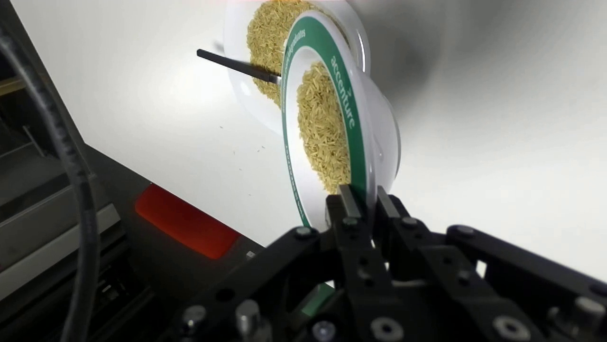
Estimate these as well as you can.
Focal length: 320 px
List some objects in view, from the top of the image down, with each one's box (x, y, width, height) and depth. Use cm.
white plate: [223, 0, 147, 136]; 41.9 cm
black handled utensil: [197, 49, 84, 36]; 45.0 cm
red plastic object: [135, 184, 105, 75]; 103.1 cm

